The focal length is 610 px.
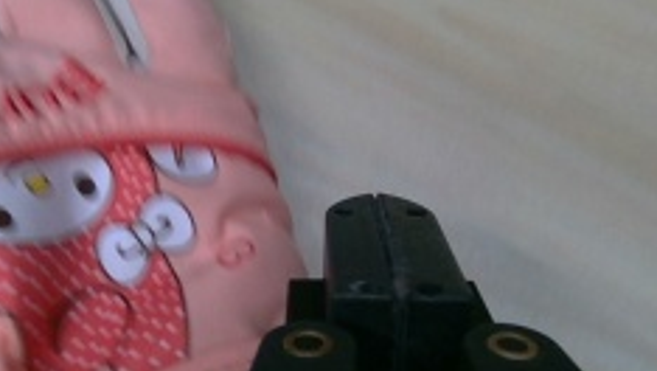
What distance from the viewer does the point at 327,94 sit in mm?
155

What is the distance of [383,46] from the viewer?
0.528 feet

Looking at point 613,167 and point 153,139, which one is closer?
point 153,139

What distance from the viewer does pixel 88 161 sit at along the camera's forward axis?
0.357ft

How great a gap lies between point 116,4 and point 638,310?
0.137 metres

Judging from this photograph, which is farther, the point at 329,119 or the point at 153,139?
the point at 329,119

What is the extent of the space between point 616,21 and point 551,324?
8.5cm

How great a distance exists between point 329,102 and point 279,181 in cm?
2.4

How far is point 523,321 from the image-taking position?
0.136 m

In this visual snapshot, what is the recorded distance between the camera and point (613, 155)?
152 mm

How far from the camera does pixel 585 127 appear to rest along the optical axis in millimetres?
155

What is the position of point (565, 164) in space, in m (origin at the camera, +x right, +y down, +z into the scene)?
(0.058, -0.005, 0.151)

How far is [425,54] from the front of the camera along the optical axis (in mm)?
160

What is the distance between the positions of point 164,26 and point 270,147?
0.037 meters

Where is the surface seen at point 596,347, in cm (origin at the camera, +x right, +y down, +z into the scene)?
(5.9, 3.6, 13.5)

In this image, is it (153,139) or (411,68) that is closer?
(153,139)

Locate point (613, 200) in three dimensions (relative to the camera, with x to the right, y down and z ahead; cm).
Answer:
(6.8, 0.4, 14.8)

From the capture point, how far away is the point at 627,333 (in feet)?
0.448

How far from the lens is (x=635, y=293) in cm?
14.0

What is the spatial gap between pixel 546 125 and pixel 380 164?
0.142ft
